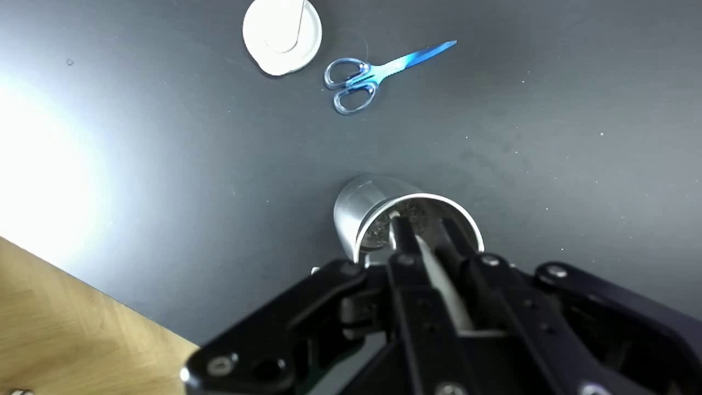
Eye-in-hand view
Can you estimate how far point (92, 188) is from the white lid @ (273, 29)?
approx 27.5 cm
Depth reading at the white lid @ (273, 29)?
Its depth is about 44.5 cm.
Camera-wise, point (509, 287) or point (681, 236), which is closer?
It's point (509, 287).
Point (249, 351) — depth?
Maybe 8.7 cm.
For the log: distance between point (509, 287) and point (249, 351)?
Approximately 6.7 cm.
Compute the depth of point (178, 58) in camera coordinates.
Point (178, 58) sits about 45.4 cm away.
